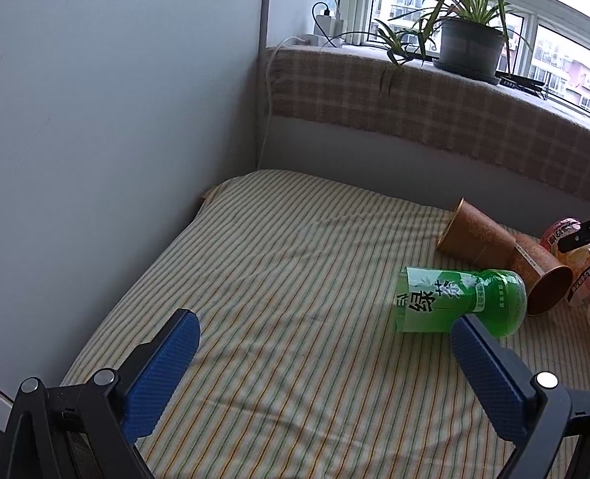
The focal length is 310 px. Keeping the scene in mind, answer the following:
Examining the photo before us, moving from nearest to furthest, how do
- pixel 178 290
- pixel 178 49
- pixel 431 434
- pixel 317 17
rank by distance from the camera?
pixel 431 434 → pixel 178 290 → pixel 178 49 → pixel 317 17

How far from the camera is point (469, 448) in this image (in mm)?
162

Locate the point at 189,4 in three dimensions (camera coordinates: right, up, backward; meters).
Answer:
(-0.144, 0.299, -0.290)

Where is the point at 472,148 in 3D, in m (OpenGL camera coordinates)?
(0.300, 0.155, -0.439)

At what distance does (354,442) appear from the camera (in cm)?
18.0

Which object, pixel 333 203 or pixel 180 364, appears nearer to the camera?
pixel 180 364

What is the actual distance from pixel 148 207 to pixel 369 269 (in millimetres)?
289

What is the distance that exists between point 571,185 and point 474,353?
55.4 centimetres

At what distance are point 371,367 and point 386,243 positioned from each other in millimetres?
167

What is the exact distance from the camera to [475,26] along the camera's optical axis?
38.2 cm

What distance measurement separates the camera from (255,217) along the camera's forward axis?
38.4cm

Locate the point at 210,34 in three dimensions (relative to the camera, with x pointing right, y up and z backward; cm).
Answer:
(-12.8, 29.1, -35.4)

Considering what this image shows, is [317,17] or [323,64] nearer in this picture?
[323,64]

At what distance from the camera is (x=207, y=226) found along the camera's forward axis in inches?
14.60

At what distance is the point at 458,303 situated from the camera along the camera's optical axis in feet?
0.712

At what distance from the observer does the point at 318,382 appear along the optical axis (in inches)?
8.60

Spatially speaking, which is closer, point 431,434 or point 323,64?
point 431,434

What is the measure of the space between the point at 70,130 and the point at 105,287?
7.57 inches

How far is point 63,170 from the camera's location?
0.753 ft

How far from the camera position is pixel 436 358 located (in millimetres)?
231

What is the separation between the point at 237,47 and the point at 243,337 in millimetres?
433

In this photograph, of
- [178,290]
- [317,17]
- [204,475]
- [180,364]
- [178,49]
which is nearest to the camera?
[180,364]

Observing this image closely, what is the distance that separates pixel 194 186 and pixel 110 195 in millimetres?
164
